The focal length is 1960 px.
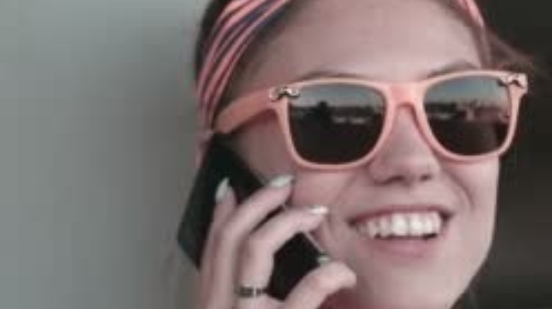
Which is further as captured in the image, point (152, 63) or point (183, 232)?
point (152, 63)

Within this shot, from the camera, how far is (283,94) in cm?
272

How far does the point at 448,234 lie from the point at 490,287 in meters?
29.8

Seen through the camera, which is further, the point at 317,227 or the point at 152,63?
the point at 152,63

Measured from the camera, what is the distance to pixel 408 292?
2.73 meters

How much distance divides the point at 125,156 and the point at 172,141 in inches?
4.0

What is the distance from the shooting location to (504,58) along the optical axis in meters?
3.23

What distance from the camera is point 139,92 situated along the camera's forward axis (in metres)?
3.41

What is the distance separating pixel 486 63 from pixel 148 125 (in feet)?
2.24

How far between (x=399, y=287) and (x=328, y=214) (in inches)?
5.6

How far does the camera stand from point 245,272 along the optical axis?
2.55 metres

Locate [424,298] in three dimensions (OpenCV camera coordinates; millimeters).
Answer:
(207, 203, 2733)

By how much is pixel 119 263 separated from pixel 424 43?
78cm

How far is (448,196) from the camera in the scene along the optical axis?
275 centimetres

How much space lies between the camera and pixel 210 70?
2.95m

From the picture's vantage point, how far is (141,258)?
336 cm

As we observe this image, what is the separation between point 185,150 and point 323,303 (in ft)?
2.37

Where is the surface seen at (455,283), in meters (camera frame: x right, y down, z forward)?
(0.25, 0.18, 2.75)

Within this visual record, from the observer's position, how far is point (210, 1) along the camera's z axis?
10.7ft

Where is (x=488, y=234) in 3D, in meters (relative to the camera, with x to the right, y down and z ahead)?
(0.31, 0.12, 2.83)
